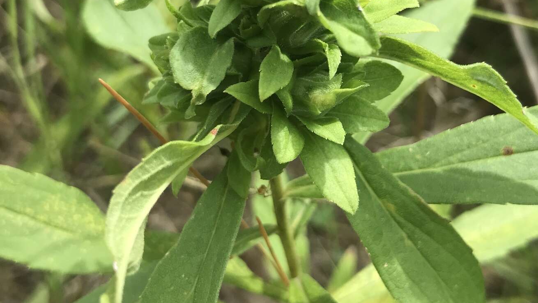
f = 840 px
the brown pine needle @ (272, 254) camera depth = 22.8 cm
distance from camera to the plant stem @ (284, 226) = 22.4 cm
